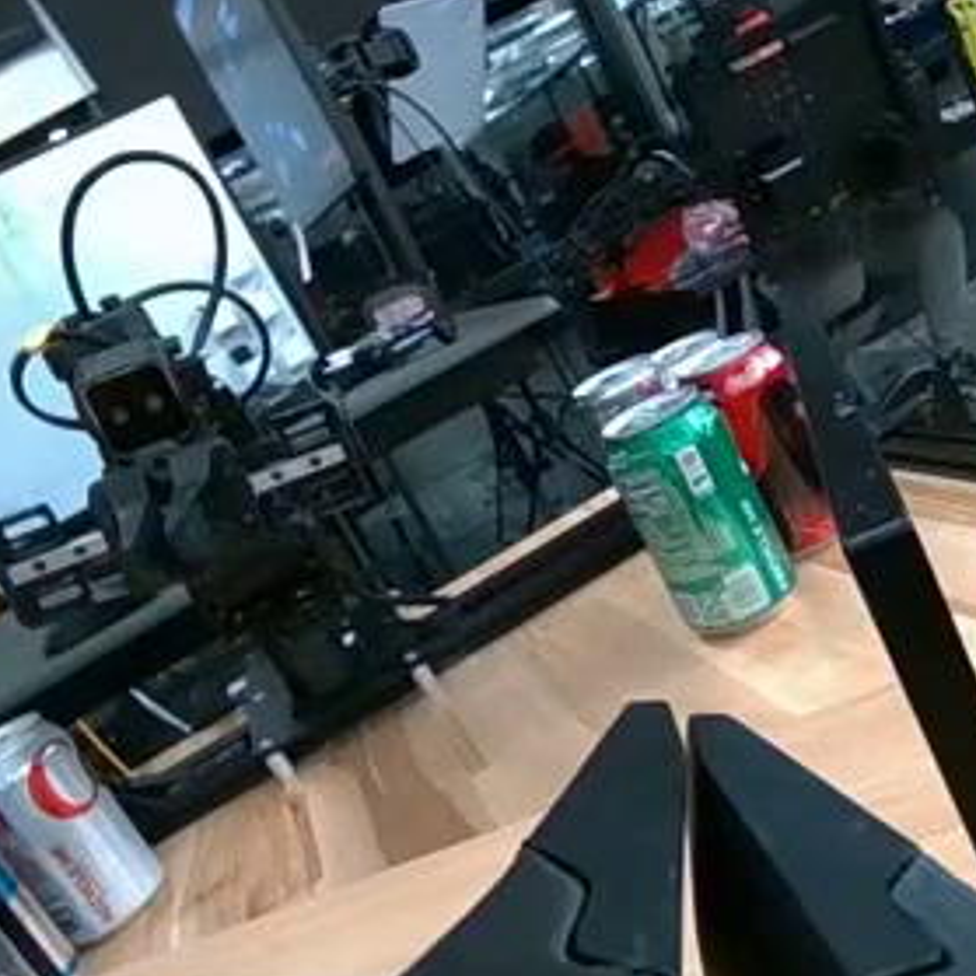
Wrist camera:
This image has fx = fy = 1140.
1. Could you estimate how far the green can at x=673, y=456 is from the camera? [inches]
22
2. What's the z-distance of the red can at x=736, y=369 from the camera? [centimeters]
61
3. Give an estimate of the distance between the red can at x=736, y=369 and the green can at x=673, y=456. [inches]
3
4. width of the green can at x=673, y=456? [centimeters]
6
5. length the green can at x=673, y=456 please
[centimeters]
13
